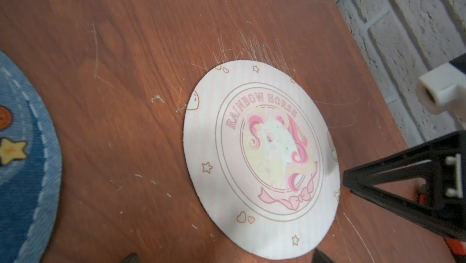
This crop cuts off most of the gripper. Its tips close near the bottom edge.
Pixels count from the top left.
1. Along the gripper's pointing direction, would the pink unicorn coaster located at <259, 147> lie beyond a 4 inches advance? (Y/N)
N
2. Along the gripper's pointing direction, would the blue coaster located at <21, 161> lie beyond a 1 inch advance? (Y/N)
N
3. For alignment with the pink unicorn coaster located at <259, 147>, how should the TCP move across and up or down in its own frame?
The sideways and vertical offset from the gripper's axis to the pink unicorn coaster located at <259, 147> is 29 millimeters right and 23 millimeters up.
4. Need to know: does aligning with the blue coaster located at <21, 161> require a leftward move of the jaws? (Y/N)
Y
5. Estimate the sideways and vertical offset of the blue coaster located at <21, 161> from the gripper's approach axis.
The alignment correction needed for the blue coaster located at <21, 161> in gripper coordinates is 104 millimeters left and 47 millimeters up.
